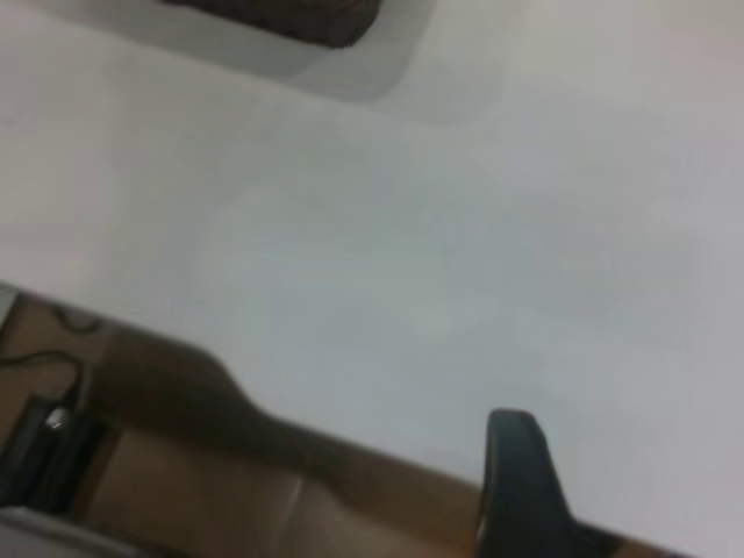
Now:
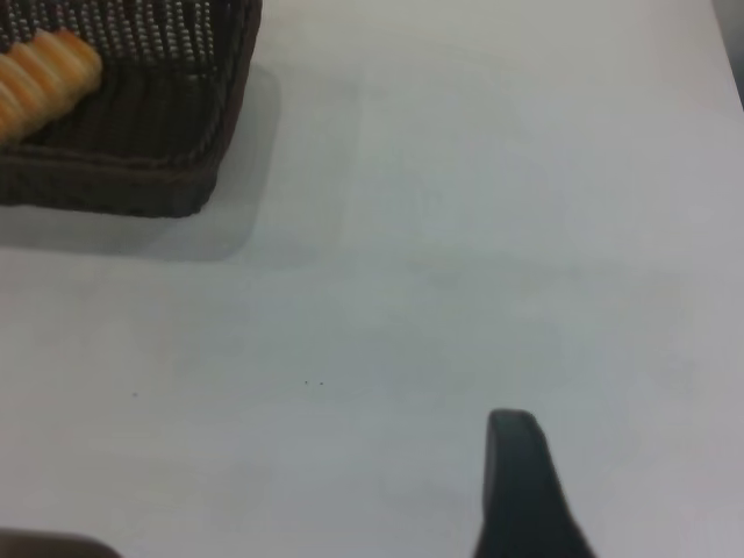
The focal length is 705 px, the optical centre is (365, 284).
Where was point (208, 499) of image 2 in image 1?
[320, 334]
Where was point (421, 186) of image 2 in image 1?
[598, 54]
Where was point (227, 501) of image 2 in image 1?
[337, 340]
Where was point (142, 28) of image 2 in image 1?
out of view
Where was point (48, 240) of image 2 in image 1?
[203, 48]
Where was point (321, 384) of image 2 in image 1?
[446, 248]
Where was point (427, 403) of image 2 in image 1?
[550, 290]
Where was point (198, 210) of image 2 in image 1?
[352, 43]
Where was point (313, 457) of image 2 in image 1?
[425, 317]
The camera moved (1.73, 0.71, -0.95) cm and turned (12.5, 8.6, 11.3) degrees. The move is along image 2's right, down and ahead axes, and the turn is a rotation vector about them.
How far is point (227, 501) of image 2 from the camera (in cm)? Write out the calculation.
Same point in image 1: (337, 340)
Lens distortion: small
Corrected for the turn = (337, 340) rotated by (-12.5, -8.6, -11.3) degrees = (254, 517)
Disparity in x = 254 - 227 = 27 px
Pixels from centre = 254 - 365 = -111 px
Depth = (focal length * move right - pixels from centre * move ahead) / disparity = (705 * 1.73 - (-111) * (-0.95)) / 27 = (1219.65 - 105.45) / 27 = 1114.2 / 27 = 41.3 cm
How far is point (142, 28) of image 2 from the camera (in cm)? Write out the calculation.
Same point in image 1: out of view, so can't triangulate
Depth ≈ 55.9 cm
